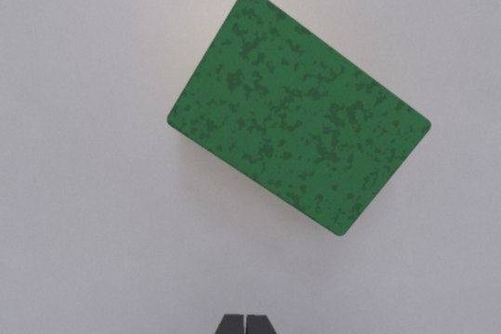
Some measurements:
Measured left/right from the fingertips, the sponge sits 0.021 m right.
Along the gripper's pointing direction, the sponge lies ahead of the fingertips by 0.081 m.
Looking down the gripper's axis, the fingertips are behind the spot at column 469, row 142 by 0.113 m.
